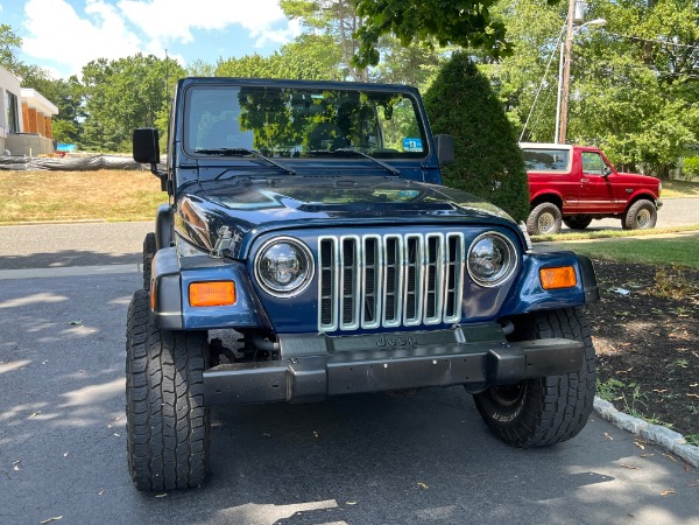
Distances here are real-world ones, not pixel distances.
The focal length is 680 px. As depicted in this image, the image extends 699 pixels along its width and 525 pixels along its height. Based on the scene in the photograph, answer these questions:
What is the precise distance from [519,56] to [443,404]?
31.8 metres

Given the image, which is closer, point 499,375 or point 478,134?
point 499,375

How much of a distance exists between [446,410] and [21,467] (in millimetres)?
2373

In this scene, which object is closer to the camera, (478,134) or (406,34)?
(406,34)

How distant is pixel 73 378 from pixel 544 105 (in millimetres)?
32781

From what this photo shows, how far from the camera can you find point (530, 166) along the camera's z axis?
46.7 feet

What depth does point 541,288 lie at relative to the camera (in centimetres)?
311

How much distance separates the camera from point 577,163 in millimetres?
14375

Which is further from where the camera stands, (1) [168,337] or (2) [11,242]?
(2) [11,242]

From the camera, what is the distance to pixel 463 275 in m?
3.03

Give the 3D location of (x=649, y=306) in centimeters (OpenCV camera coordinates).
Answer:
(276, 40, 626)

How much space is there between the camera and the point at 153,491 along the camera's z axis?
10.1 ft

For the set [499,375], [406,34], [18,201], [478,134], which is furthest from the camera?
[18,201]

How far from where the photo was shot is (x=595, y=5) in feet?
108

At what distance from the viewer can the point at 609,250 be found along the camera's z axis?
393 inches

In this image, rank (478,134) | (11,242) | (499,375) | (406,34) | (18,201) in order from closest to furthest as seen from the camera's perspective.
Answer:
1. (499,375)
2. (406,34)
3. (478,134)
4. (11,242)
5. (18,201)

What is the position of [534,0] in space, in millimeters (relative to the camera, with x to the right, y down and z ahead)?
(8823, -12497, 32500)

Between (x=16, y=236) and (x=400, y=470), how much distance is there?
13437mm

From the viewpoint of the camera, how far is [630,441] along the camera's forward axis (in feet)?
12.1

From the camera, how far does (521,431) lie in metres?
3.51

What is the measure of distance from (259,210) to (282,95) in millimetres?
1708

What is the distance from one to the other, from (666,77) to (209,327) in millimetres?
34716

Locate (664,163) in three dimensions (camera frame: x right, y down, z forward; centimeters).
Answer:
(1552, -485, 3350)
